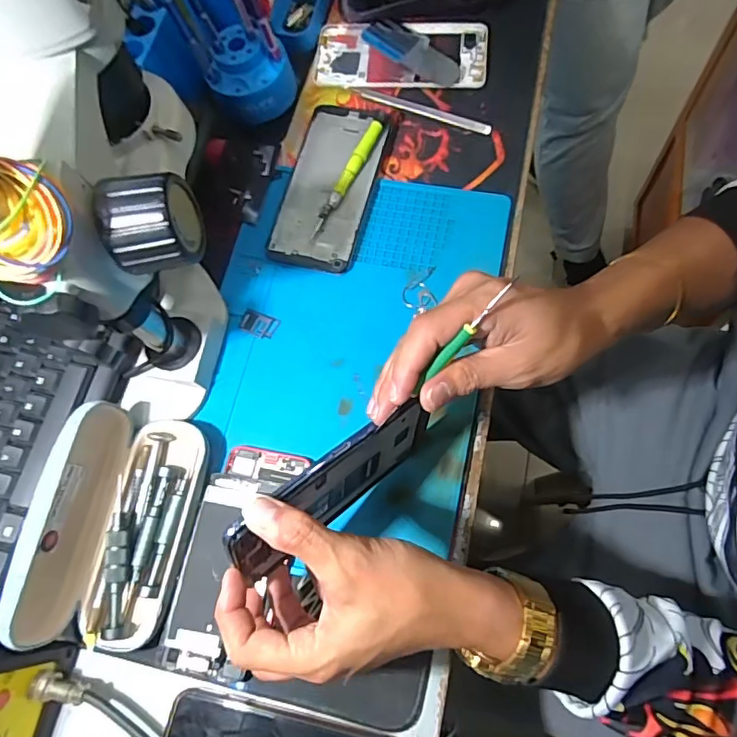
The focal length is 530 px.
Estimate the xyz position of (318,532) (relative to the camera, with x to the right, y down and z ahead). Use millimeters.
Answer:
(-23, 83, 264)

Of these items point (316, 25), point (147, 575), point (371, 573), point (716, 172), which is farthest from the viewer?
point (716, 172)

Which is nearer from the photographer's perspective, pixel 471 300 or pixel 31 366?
pixel 471 300

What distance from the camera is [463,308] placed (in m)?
0.274

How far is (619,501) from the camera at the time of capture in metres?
0.460

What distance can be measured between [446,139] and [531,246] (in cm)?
82.5

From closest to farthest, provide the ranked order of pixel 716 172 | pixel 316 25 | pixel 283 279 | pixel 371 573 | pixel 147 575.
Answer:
pixel 371 573 < pixel 147 575 < pixel 283 279 < pixel 316 25 < pixel 716 172

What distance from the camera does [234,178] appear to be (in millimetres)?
534

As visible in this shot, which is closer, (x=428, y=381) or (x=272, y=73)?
(x=428, y=381)

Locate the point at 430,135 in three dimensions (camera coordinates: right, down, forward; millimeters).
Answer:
(61, -213, 494)

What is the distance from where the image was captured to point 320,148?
19.49 inches

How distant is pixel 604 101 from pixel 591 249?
1.004 ft

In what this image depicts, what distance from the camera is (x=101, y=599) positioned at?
0.374 metres

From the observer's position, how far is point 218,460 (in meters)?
0.411

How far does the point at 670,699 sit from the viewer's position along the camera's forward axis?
0.913 feet

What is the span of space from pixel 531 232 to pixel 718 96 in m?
0.472

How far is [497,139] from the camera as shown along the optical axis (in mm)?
483

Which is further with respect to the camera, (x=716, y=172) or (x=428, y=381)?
(x=716, y=172)

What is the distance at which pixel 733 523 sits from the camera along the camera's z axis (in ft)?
1.231

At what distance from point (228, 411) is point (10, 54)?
247 mm

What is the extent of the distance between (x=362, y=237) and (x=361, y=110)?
13.7 cm

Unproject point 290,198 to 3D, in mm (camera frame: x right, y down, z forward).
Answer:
(-64, -148, 478)

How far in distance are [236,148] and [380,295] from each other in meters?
0.225
